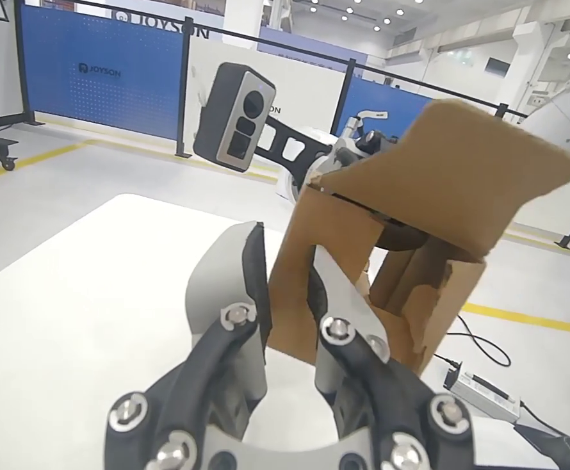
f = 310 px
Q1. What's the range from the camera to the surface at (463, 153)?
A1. The depth is 7.7 centimeters.

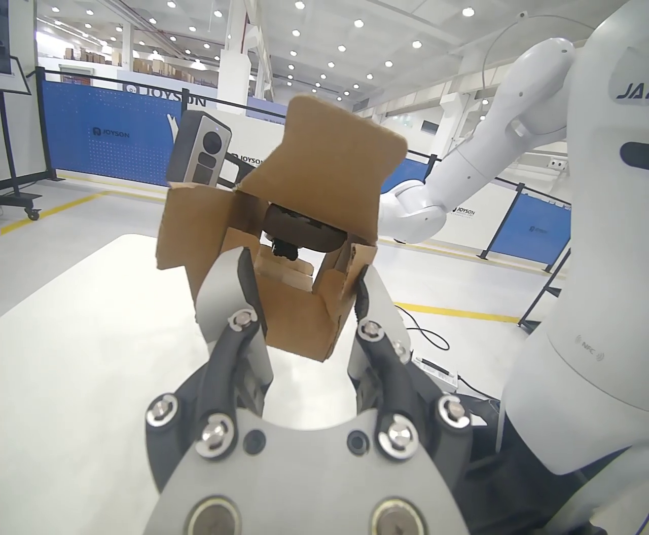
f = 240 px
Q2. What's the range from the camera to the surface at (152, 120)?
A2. The depth is 246.4 centimeters.

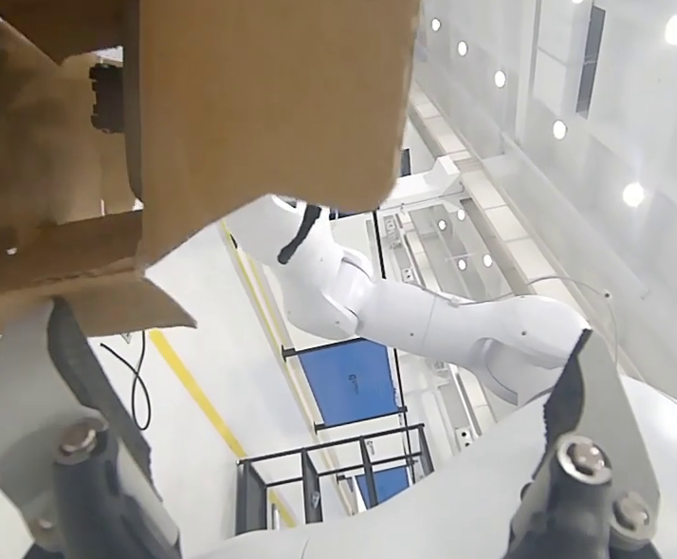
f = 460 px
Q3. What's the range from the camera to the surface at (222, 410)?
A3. The depth is 254.6 centimeters.

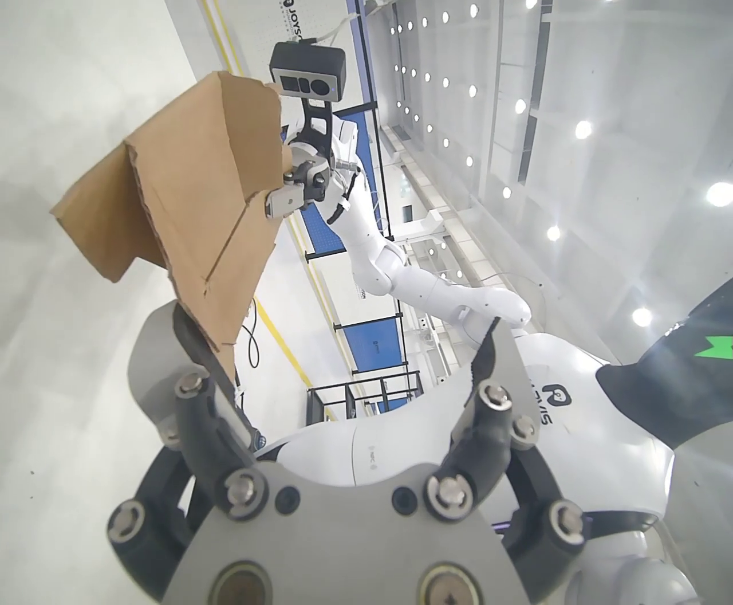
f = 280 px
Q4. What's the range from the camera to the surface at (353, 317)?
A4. The depth is 439.9 centimeters.

